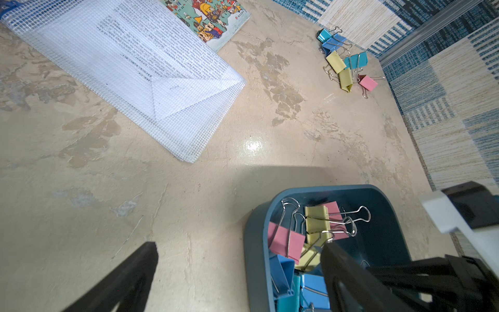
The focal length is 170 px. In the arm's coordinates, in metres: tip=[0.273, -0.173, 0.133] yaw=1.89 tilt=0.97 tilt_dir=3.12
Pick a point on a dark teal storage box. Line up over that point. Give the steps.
Dark teal storage box: pixel (378, 246)
Spot straight below the gripper: (194, 243)
Offset right in the image ≈ 0.290 m
Offset up in the image ≈ -0.007 m
Image right, in the arm's axes = (cos(yaw), sin(yaw)) = (cos(1.89), sin(1.89)) = (-0.314, 0.949)
Image up, in the arm's axes = (-sin(yaw), cos(yaw)) = (-0.949, -0.314)
Move = offset right * image right + offset up * image up = 0.290 * (-0.314, 0.949) + (-0.007) * (-0.949, -0.314) = (-0.084, 0.277) m
Target = tip + move = (0.273, -0.173) + (-0.084, 0.277) = (0.189, 0.104) m
Distance to move = sqrt((-0.084)^2 + 0.277^2) = 0.289 m
Already lined up (within 0.02 m)? 0.289 >= 0.02, so no
